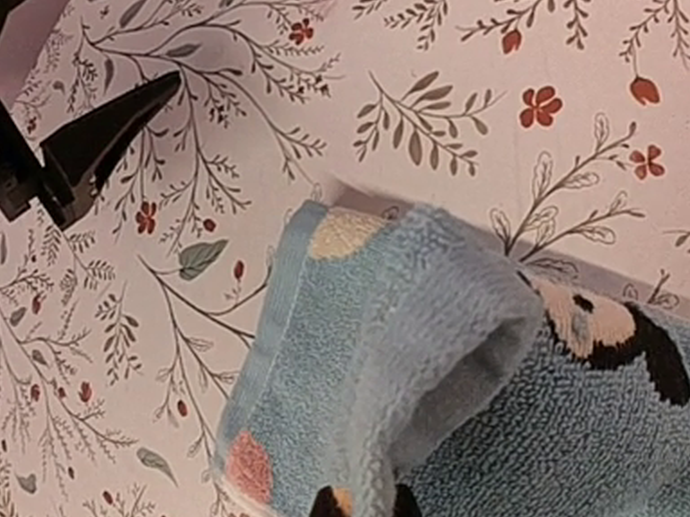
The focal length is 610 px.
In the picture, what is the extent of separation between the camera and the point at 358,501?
0.272ft

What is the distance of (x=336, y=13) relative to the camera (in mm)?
269

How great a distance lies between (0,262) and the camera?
0.397 m

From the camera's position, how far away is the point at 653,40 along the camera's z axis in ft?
0.620

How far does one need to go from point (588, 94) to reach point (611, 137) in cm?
1.9

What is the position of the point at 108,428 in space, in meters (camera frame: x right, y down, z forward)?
(-0.125, 0.092, 0.302)

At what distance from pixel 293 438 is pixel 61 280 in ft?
0.665

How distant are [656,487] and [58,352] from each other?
1.045ft

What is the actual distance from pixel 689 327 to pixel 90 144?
0.735 feet

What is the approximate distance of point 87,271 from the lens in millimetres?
335

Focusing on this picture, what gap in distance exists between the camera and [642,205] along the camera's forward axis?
184mm

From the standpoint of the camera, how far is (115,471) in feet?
0.962

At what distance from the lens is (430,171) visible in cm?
22.9

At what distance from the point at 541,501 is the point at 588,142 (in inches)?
4.71

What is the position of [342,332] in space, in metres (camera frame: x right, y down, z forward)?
(-0.001, 0.027, 0.219)

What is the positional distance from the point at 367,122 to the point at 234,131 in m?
0.076

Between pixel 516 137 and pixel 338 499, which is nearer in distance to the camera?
pixel 338 499

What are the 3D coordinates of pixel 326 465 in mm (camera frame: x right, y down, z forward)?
(-7, 75, 213)

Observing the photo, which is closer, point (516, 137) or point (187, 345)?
point (516, 137)

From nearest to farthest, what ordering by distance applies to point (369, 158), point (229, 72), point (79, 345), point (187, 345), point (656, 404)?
point (656, 404)
point (369, 158)
point (187, 345)
point (229, 72)
point (79, 345)

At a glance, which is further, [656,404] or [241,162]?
[241,162]

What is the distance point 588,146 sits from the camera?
0.648ft

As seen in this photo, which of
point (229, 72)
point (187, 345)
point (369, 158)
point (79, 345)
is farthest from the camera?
point (79, 345)
